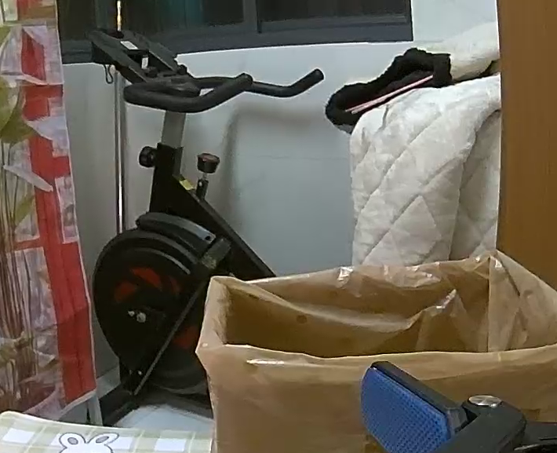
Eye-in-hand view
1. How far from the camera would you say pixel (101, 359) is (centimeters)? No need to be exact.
Roughly 167cm.
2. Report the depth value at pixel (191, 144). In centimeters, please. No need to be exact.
169cm.
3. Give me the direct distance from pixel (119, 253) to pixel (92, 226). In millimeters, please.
Around 217mm, point to point.
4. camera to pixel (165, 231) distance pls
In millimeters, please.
1477mm or so.
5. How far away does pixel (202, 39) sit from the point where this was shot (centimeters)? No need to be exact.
It's roughly 177cm from the lens.
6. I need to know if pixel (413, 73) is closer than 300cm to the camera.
Yep
